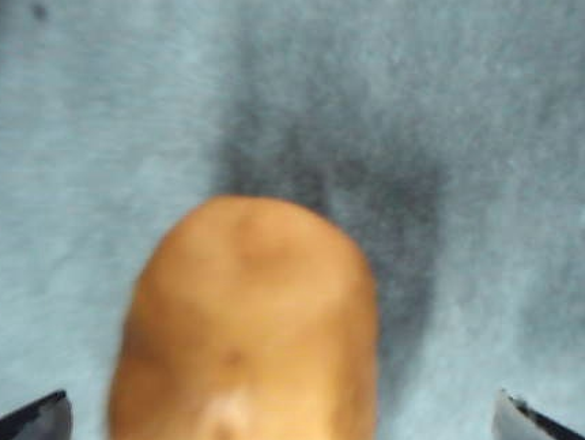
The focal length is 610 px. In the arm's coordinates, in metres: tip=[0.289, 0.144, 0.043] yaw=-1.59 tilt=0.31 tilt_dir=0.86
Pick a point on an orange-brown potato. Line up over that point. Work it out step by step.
Orange-brown potato: pixel (244, 397)
Going straight down, the gripper lands at: (294, 408)
Offset right in the picture: about -0.004 m
Offset up in the picture: about 0.010 m
Picture right, in the arm's axes = (cos(yaw), sin(yaw)) = (cos(-1.59), sin(-1.59)) = (-0.019, -1.000)
Picture up, in the arm's axes = (-sin(yaw), cos(yaw)) = (1.000, -0.019)
Move = offset right * picture right + offset up * picture up = -0.004 * (-0.019, -1.000) + 0.010 * (1.000, -0.019) = (0.010, 0.004) m
Goal = tip + move = (0.289, 0.144) + (0.010, 0.004) = (0.299, 0.148) m
Distance to move = sqrt(0.010^2 + 0.004^2) = 0.011 m
Lined up before moving (within 0.02 m)? 0.011 < 0.02, so yes
